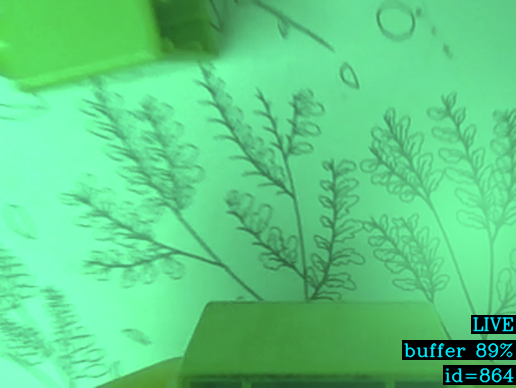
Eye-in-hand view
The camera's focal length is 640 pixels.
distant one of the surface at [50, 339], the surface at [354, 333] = surface at [50, 339]
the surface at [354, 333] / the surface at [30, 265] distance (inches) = 2.5
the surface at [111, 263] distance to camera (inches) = 4.6
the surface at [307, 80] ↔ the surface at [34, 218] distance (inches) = 2.2
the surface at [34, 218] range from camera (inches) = 4.6
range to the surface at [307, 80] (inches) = 4.1
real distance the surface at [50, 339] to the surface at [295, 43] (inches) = 2.8
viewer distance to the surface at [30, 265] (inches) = 4.7
